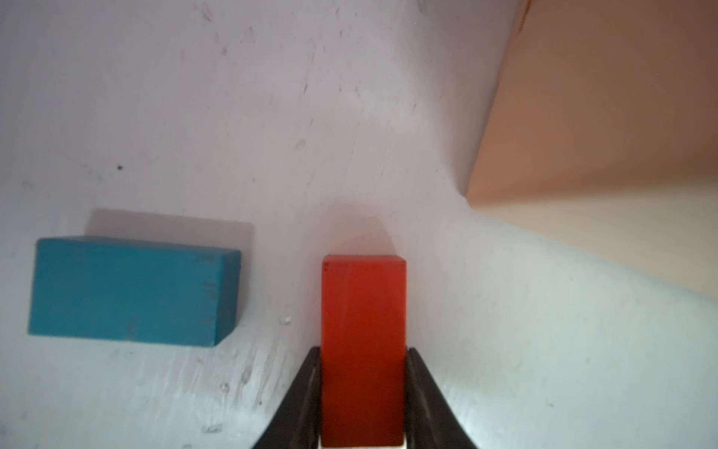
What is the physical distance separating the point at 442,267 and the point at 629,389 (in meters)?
0.092

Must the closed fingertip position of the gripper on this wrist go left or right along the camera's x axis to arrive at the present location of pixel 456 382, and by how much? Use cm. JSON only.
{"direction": "right", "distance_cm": 3.8}

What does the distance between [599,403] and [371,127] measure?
14.1cm

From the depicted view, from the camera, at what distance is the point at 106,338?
80 mm

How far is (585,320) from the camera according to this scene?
0.336 feet

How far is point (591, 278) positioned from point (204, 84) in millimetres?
169

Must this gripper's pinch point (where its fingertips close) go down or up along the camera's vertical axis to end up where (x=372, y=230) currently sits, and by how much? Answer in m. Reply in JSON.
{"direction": "up", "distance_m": 0.047}

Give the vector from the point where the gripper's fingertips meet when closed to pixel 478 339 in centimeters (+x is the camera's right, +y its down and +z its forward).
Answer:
(4.8, -0.6, 0.6)

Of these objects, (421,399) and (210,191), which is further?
(210,191)

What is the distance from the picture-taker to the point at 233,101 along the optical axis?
95 mm

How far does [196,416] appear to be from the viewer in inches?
3.76

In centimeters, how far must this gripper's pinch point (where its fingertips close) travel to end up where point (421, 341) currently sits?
2.5

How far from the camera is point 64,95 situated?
92 mm

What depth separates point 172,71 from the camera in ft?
0.309

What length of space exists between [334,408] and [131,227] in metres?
0.096

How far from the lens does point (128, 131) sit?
9.3 cm

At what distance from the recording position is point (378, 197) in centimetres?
9.9

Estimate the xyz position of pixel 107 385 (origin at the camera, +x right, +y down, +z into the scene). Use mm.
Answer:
(-94, 58, 94)

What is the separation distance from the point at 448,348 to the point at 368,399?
3.8 centimetres

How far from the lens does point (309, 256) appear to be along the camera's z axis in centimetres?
9.8

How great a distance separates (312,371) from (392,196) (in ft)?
0.208

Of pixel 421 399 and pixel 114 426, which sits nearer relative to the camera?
pixel 421 399

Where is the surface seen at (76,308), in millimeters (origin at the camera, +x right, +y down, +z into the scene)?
(-90, 26, 80)

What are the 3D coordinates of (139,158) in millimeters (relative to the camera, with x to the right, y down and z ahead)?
(-83, -22, 94)

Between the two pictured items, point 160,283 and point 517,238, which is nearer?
point 160,283
